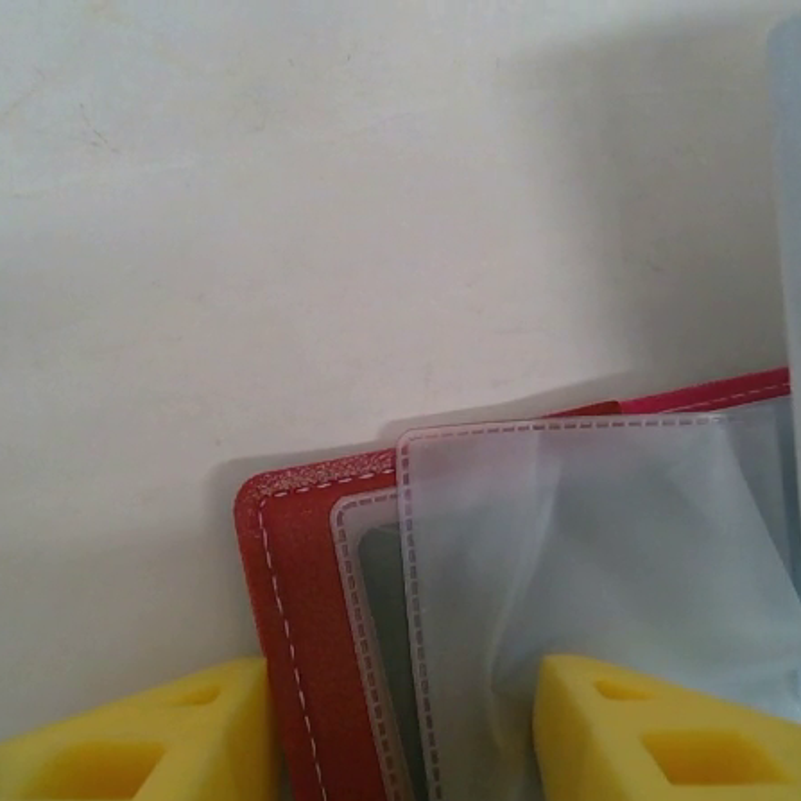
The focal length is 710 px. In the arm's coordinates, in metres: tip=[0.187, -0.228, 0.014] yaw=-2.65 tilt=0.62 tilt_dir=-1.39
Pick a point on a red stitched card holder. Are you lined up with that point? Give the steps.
Red stitched card holder: at (301, 518)
Spot straight below the gripper: (408, 691)
Offset right in the image ~ -0.014 m
Offset up in the image ~ 0.023 m
Image right, in the arm's axes = (cos(yaw), sin(yaw)) = (cos(-2.65), sin(-2.65)) = (-0.882, -0.472)
Image up, in the arm's axes = (-sin(yaw), cos(yaw)) = (0.472, -0.882)
Move = offset right * image right + offset up * image up = -0.014 * (-0.882, -0.472) + 0.023 * (0.472, -0.882) = (0.023, -0.014) m
Goal = tip + move = (0.187, -0.228) + (0.023, -0.014) = (0.210, -0.242) m
Length of the move = sqrt(0.023**2 + (-0.014)**2) = 0.027 m
Lined up (within 0.02 m)? 0.027 >= 0.02, so no
